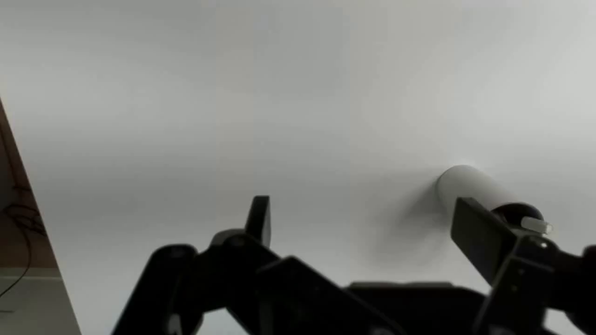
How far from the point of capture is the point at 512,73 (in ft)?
1.494

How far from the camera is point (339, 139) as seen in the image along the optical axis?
491mm

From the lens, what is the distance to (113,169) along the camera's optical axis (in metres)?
0.507

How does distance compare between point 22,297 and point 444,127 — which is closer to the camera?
point 444,127

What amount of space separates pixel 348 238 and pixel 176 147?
305 millimetres

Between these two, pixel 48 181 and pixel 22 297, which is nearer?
pixel 48 181

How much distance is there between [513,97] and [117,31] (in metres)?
0.529

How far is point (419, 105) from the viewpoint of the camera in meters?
0.472

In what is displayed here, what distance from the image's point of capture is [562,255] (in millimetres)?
116

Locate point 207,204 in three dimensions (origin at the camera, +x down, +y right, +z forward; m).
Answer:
(0.055, -0.143, 0.532)

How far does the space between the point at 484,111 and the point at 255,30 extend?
33.1 cm

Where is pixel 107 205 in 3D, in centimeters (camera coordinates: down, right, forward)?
(5.7, -29.9, 53.2)

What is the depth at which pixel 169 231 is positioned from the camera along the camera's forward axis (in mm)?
552

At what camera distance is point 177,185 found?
519 mm

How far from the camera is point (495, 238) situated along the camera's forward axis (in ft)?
0.416

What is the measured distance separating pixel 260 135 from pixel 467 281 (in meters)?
0.446

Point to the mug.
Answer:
(470, 185)

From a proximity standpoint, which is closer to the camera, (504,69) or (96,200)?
(504,69)
